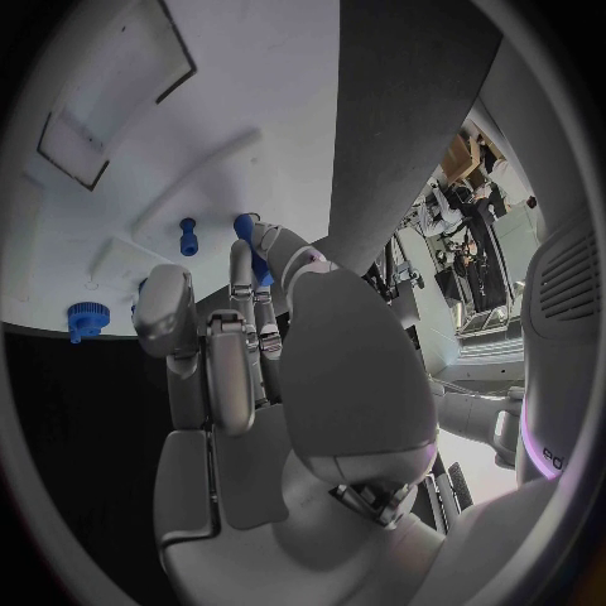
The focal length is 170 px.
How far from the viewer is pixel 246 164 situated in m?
0.09

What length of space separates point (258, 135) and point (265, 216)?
66 mm

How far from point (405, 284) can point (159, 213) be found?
171.8 centimetres

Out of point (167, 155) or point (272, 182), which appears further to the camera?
point (272, 182)

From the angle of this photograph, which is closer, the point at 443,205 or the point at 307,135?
the point at 307,135

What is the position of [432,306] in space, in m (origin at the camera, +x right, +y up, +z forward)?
(2.410, -0.044, 2.520)

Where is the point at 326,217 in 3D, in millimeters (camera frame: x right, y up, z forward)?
(32, 83, 194)

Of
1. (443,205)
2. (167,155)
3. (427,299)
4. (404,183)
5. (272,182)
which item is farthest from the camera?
(427,299)

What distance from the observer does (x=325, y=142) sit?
0.330 ft

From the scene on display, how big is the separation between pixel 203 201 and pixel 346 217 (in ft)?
0.59

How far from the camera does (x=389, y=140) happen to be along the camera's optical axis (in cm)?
11.5

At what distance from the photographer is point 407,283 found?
1.40m

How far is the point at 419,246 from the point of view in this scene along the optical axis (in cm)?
259.3

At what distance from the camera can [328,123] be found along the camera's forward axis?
0.09 m

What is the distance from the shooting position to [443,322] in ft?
7.96

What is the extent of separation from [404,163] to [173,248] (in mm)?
246

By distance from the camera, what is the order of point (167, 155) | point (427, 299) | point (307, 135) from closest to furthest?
point (167, 155), point (307, 135), point (427, 299)

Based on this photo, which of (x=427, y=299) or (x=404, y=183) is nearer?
(x=404, y=183)

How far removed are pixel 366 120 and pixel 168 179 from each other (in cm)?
14.2

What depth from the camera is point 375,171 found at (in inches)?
5.88

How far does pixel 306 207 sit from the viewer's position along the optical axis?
161 mm

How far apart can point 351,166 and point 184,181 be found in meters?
0.14

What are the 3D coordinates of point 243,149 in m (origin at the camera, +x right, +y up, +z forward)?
(-0.033, 0.072, 0.080)
